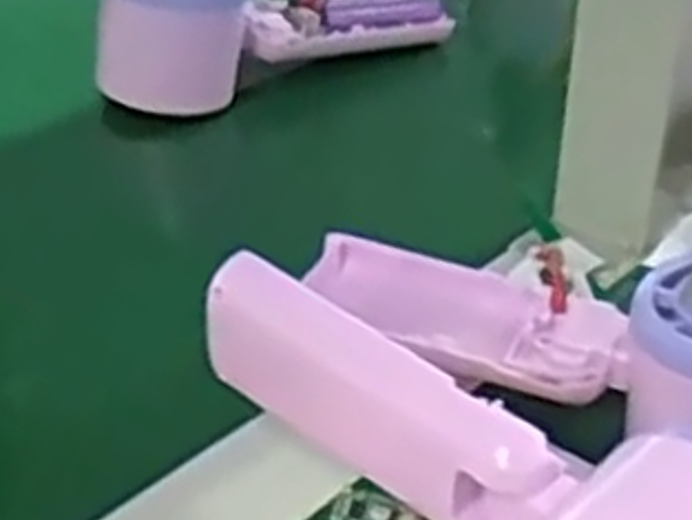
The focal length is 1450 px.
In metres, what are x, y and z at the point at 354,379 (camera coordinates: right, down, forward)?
(0.002, 0.030, 0.372)

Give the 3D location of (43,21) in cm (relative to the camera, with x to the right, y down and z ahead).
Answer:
(-15.7, -12.5, 81.5)

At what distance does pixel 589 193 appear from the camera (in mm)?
523

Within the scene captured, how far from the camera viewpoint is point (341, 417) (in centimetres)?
38.0

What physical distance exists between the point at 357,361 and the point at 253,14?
0.295 m

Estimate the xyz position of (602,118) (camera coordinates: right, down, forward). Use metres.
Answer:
(0.090, -0.050, 0.507)

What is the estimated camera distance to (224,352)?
0.399 metres

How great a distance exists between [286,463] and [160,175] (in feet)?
0.804

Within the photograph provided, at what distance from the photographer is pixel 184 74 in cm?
59.9

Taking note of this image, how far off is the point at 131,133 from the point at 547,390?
0.863 feet

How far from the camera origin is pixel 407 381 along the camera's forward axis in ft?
1.186

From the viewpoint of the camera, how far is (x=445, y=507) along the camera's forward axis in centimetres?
36.3

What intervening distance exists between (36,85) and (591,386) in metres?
0.497

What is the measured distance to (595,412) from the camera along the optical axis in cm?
43.2

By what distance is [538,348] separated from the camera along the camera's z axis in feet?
1.431

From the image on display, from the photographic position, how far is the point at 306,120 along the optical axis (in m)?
0.663
